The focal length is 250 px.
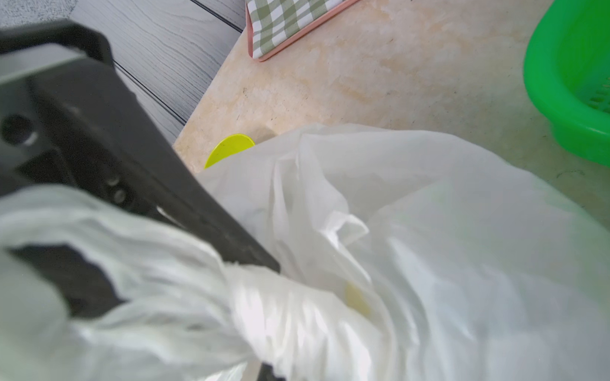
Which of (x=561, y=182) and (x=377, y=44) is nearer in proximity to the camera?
(x=561, y=182)

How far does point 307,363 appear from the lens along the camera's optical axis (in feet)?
0.211

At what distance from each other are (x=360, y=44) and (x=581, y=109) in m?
0.266

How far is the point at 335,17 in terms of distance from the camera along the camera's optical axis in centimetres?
40.5

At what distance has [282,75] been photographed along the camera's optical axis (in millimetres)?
427

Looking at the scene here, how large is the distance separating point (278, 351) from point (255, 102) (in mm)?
428

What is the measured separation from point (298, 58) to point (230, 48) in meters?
0.220

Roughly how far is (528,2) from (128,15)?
0.561m

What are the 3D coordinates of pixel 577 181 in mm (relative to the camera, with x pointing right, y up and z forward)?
(223, 6, 228)

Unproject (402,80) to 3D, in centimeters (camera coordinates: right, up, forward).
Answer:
(11.8, 12.5, 32.6)

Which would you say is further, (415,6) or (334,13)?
(334,13)

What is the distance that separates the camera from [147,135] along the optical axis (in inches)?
2.62

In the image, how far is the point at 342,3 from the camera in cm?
38.8

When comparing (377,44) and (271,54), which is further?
(271,54)

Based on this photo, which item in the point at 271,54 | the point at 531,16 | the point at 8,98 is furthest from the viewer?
the point at 271,54

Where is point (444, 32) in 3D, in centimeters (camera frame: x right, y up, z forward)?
(16.2, 17.3, 32.0)

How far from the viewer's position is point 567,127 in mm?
167

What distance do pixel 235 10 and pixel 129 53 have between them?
0.226 meters

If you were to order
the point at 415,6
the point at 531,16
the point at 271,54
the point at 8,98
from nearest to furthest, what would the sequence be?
the point at 8,98, the point at 531,16, the point at 415,6, the point at 271,54

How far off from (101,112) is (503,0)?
395mm

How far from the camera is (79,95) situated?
5.8cm

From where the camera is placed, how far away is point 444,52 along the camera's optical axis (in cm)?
31.2

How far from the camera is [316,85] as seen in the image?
15.25 inches
